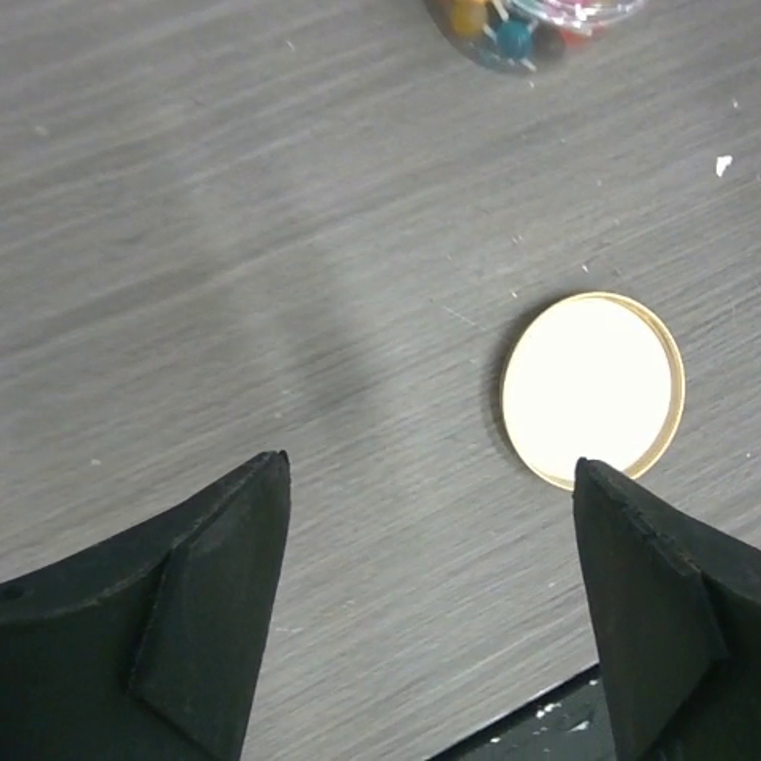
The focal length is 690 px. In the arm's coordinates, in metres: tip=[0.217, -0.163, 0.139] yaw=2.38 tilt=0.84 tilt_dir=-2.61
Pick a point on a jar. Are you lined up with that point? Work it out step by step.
Jar: at (517, 35)
Going straight down, the gripper lands at: (339, 405)
Offset right in the picture ≈ 0.066 m
Offset up in the picture ≈ 0.141 m
Picture right, in the arm's axes = (cos(yaw), sin(yaw)) = (cos(2.38), sin(2.38)) = (-0.724, 0.690)
Picture up, in the arm's axes = (-sin(yaw), cos(yaw)) = (-0.690, -0.724)
Move = offset right × picture right + offset up × picture up = 0.066 × (-0.724, 0.690) + 0.141 × (-0.690, -0.724) = (-0.145, -0.057) m
Goal = tip + move = (0.217, -0.163) + (-0.145, -0.057) = (0.072, -0.220) m
Distance to move = √((-0.145)² + (-0.057)²) = 0.156 m
Lined up (within 0.02 m)? 0.156 ≥ 0.02, so no
